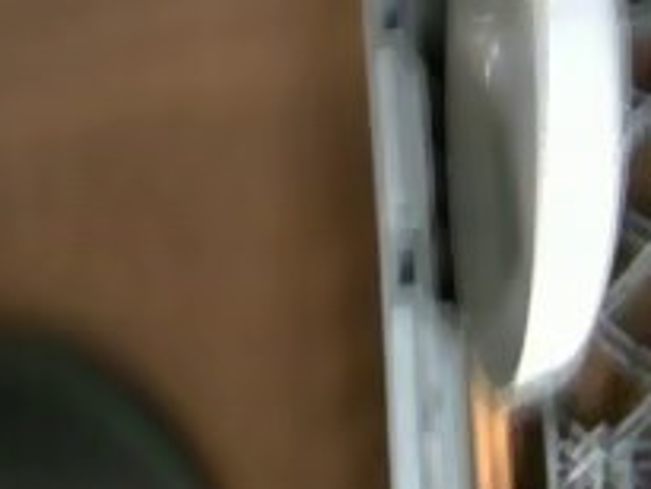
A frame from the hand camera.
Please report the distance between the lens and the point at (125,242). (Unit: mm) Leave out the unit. 529
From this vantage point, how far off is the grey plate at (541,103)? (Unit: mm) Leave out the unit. 328
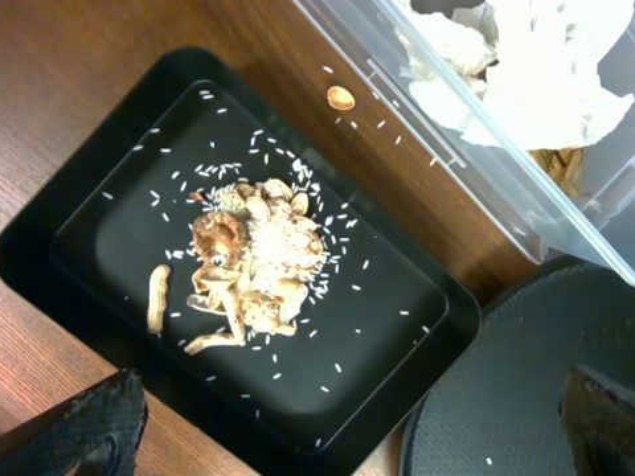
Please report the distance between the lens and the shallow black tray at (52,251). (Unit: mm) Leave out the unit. 311
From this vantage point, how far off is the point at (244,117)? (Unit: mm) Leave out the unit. 306
